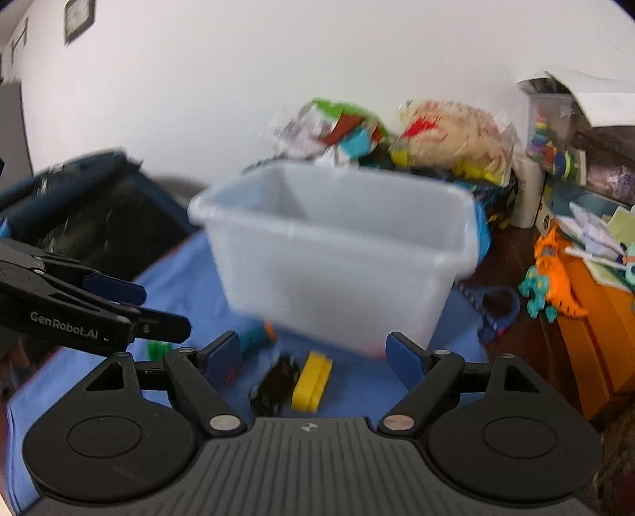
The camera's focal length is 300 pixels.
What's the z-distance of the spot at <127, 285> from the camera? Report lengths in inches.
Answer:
Approx. 8.0 inches.
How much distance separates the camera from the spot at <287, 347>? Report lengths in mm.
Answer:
Approx. 308 millimetres.
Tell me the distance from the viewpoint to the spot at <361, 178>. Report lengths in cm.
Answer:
Approx. 36.5 centimetres.
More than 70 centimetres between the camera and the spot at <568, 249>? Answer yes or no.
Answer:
No.
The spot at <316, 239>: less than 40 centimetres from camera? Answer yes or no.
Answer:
Yes.
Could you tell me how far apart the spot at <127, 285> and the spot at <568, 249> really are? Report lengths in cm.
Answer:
Approx. 49.2 centimetres.
